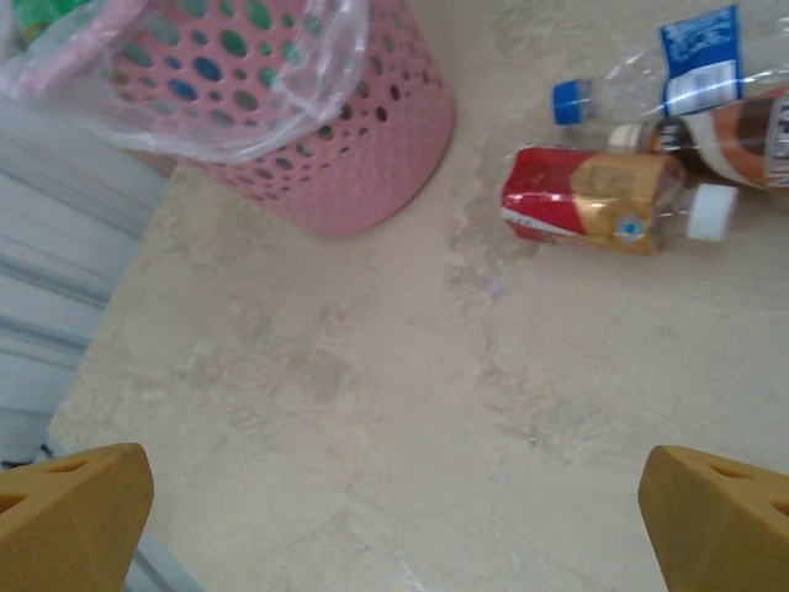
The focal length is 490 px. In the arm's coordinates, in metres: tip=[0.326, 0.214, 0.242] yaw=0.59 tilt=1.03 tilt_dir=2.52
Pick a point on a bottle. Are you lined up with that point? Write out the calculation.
Bottle: pixel (721, 56)
Where the gripper would land if it went straight down: (603, 512)
Offset right in the picture ≈ 0.116 m
Offset up in the picture ≈ 0.239 m
Picture right, in the arm's axes = (cos(yaw), sin(yaw)) = (cos(0.59), sin(0.59)) = (0.831, 0.556)
Picture up, in the arm's axes = (-sin(yaw), cos(yaw)) = (-0.556, 0.831)
Move = offset right × picture right + offset up × picture up = 0.116 × (0.831, 0.556) + 0.239 × (-0.556, 0.831) = (-0.036, 0.263) m
New position = tip + move = (0.326, 0.214) + (-0.036, 0.263) = (0.290, 0.477) m
Distance to move = √((-0.036)² + 0.263²) = 0.265 m
Lined up (within 0.02 m)? 0.265 ≥ 0.02, so no
